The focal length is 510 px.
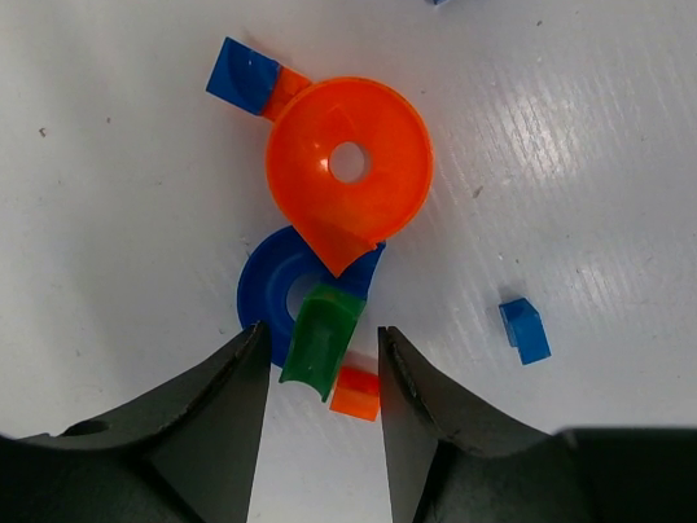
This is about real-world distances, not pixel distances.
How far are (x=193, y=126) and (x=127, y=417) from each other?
0.11 meters

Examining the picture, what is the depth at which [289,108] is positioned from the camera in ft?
0.47

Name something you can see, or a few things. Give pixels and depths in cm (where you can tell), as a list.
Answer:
- blue ring (270, 290)
- orange round dish (347, 171): 15.6 cm
- small orange brick (356, 394): 16.8 cm

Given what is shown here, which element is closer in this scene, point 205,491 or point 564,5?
point 205,491

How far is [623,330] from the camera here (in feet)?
0.56

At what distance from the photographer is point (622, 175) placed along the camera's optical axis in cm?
16.0

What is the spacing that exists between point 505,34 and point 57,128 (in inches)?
5.64

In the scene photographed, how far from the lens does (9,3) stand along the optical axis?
0.15m

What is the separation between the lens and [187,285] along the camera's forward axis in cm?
17.4

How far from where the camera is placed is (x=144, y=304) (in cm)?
17.6

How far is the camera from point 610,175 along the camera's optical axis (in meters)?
0.16

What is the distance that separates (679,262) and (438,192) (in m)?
0.08

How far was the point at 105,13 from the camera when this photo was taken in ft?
0.51

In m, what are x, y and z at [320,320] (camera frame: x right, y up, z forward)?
(-0.008, -0.017, 0.142)

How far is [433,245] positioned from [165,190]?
3.54 inches

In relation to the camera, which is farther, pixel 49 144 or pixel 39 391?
pixel 39 391

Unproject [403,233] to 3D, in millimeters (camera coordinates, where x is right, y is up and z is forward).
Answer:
(18, 9, 166)

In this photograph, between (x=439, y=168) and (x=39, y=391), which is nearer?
(x=439, y=168)
